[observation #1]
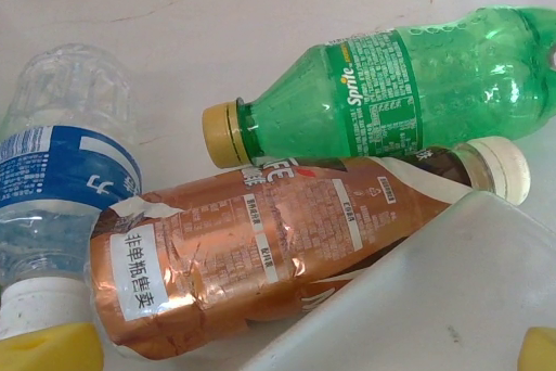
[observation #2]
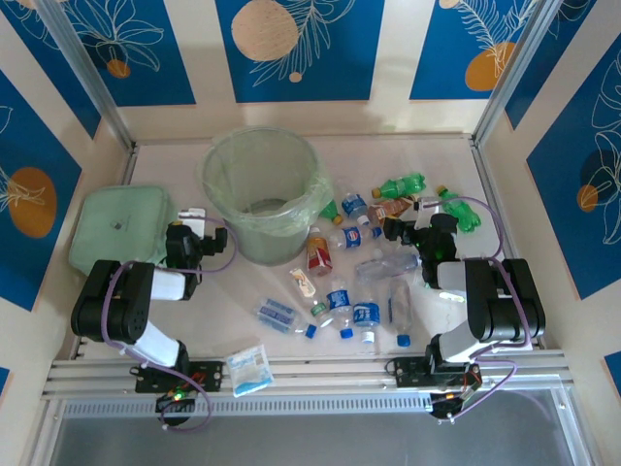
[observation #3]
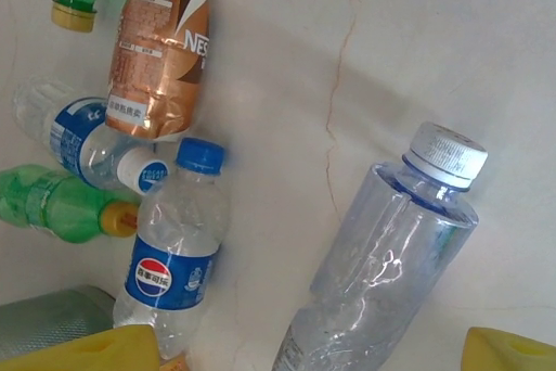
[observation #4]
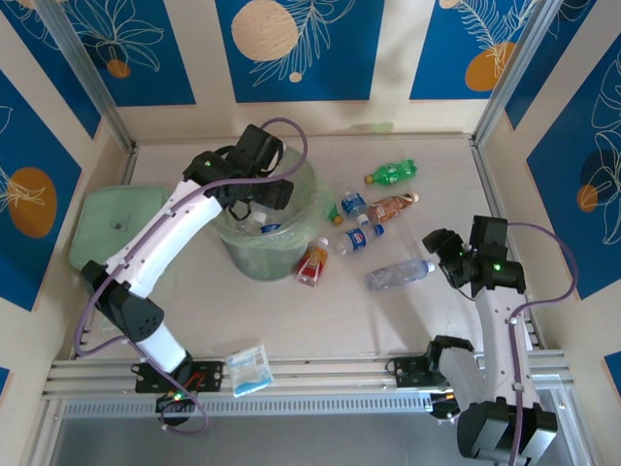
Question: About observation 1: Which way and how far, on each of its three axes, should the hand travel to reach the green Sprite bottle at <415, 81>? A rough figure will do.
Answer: Roughly 4 centimeters to the right, 4 centimeters up and 10 centimeters forward.

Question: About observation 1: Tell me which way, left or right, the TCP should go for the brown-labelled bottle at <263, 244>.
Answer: Should be left.

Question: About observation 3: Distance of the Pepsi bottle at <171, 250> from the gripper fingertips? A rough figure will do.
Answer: Approximately 20 centimeters.

